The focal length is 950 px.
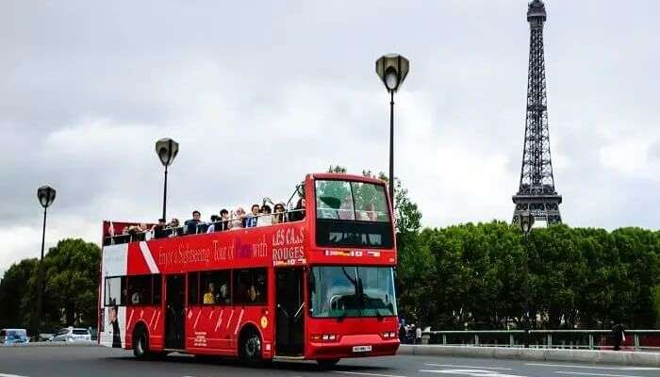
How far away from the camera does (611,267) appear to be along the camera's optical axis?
78.9 meters

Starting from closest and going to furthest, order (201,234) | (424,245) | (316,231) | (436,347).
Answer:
(316,231) → (201,234) → (436,347) → (424,245)

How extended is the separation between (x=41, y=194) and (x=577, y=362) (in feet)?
92.7

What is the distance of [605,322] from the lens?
259ft

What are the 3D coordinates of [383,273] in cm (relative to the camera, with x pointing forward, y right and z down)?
(2153, 121, 194)

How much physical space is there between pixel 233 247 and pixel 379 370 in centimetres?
499

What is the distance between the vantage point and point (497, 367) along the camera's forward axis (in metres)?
22.1

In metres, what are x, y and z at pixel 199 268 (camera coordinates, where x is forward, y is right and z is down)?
(24.38, -3.37, 2.05)

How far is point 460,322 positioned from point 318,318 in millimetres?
56378

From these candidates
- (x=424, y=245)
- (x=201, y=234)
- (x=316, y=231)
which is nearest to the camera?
(x=316, y=231)

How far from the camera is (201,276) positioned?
961 inches

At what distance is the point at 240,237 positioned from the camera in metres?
22.9

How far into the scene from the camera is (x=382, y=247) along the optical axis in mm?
21578

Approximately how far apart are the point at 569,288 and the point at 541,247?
170 inches

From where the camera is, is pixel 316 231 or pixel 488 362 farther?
pixel 488 362

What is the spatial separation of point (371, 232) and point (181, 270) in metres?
6.18

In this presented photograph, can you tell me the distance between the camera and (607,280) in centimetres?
7806

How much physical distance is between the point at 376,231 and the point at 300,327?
2812 mm

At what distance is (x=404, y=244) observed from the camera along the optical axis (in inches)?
2457

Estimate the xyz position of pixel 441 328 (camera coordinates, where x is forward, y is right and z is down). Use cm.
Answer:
(7225, 854, 1070)

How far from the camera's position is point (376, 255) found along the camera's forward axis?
2138 centimetres

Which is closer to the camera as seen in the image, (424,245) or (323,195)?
(323,195)

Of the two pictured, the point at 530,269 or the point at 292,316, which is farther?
the point at 530,269
